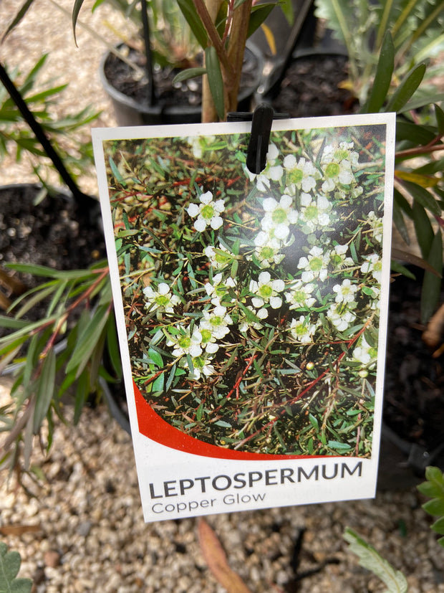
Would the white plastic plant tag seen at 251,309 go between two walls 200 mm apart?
Yep
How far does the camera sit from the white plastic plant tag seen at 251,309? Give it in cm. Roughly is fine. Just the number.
26
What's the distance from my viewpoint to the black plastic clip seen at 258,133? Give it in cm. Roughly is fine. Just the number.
24
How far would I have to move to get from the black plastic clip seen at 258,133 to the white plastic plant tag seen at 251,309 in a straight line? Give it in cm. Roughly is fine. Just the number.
6
